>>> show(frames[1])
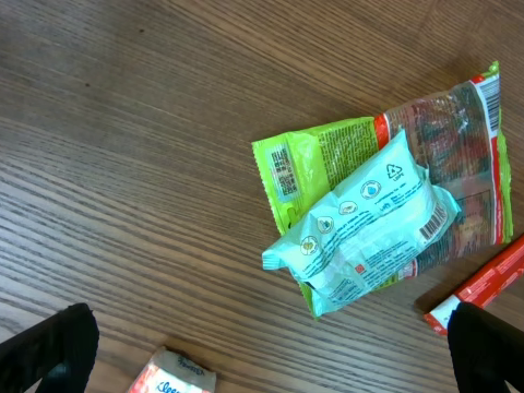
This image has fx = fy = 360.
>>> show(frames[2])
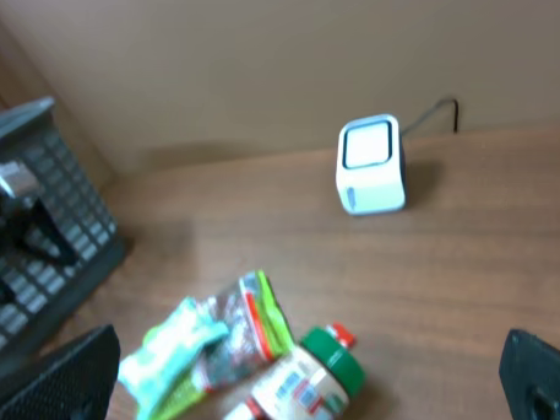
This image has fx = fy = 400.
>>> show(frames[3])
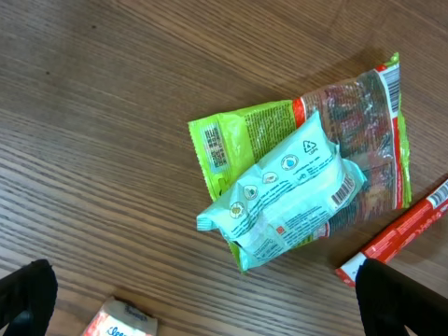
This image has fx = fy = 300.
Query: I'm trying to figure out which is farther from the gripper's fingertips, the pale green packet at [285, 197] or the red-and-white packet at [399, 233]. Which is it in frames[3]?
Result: the red-and-white packet
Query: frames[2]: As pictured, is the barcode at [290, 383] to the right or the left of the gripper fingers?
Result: left
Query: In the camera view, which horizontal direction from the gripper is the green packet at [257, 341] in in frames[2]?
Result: left
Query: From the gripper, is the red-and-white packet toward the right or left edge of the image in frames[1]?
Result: right
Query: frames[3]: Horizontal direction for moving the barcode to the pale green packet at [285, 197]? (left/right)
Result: left
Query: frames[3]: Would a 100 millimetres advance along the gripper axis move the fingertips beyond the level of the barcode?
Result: no
